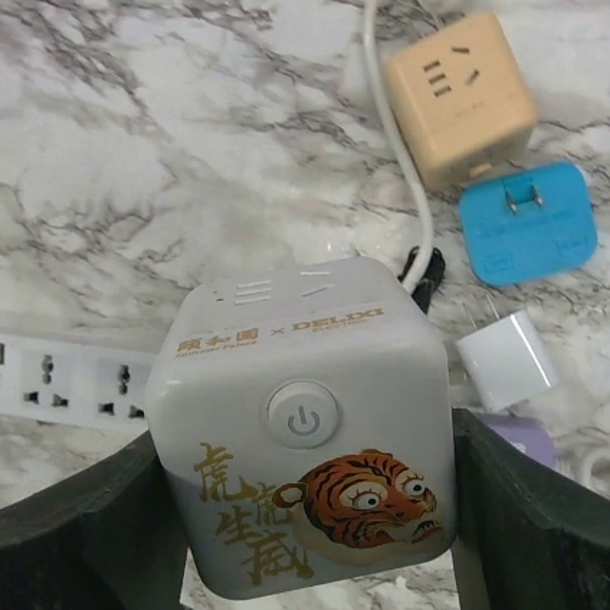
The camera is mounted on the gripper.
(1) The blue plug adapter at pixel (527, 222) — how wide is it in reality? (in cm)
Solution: ~6.5 cm.
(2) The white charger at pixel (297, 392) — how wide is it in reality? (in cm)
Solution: ~5.6 cm.
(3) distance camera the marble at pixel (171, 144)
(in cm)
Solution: ~33.8 cm.
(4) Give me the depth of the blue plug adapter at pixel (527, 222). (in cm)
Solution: ~29.0 cm.
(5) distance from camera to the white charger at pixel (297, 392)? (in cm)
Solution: ~10.2 cm.
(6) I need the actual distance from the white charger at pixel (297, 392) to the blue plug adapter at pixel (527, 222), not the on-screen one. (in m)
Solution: ~0.225 m.
